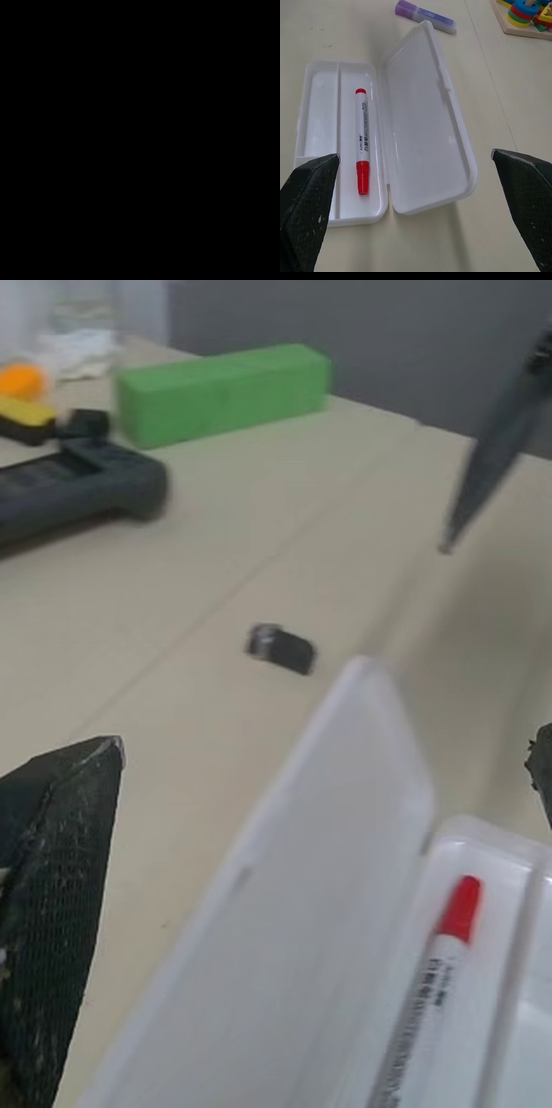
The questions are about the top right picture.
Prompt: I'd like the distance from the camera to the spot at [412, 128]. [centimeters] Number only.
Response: 22.3

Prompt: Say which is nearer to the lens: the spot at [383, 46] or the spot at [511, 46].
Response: spot at [383, 46]

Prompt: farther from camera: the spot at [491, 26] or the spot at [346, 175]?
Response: spot at [491, 26]

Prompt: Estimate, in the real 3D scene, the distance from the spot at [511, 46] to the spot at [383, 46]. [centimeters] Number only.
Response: 26.4

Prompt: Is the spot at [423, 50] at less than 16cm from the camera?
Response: No

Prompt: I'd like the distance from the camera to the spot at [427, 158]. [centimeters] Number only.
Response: 19.7

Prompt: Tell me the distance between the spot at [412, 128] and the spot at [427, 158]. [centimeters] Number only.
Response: 4.0

